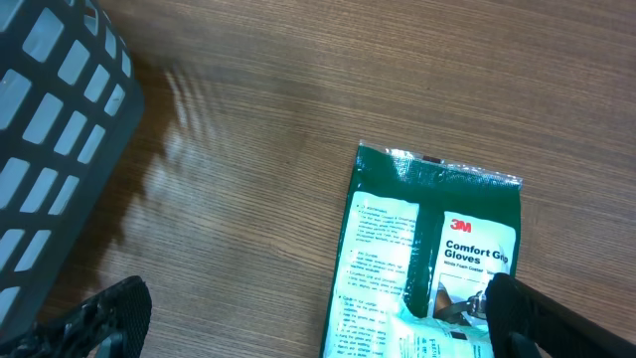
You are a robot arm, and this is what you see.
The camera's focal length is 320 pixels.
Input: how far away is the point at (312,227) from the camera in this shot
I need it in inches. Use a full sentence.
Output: From the lens, the point at (312,227) is about 10.1 in away.
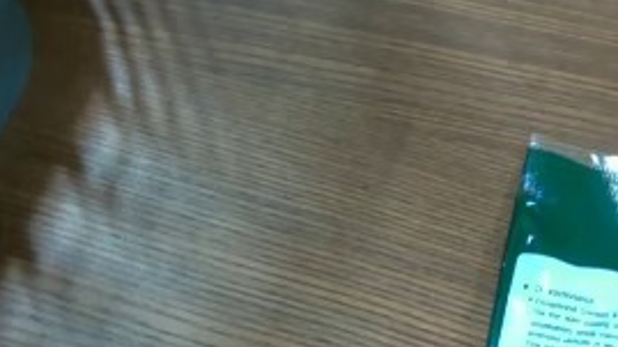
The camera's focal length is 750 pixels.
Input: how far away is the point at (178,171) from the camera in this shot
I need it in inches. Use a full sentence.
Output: From the lens, the point at (178,171) is about 11.1 in away.
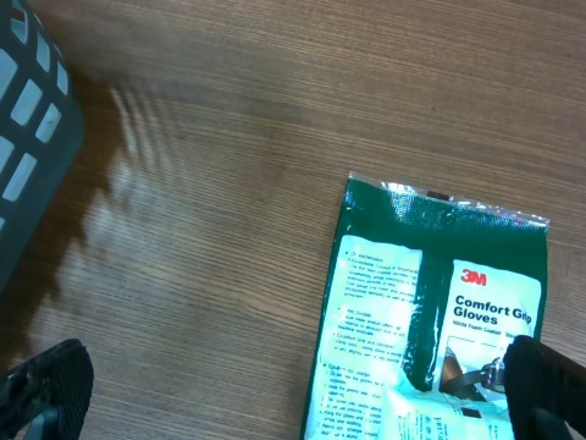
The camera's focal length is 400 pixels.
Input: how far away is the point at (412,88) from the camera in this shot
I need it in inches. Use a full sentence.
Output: From the lens, the point at (412,88) is about 11.4 in away.
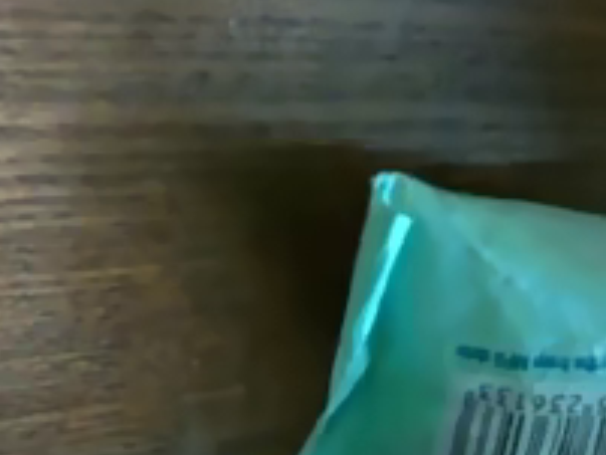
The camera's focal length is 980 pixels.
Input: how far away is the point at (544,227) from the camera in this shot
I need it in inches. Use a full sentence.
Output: From the lens, the point at (544,227) is about 3.7 in away.
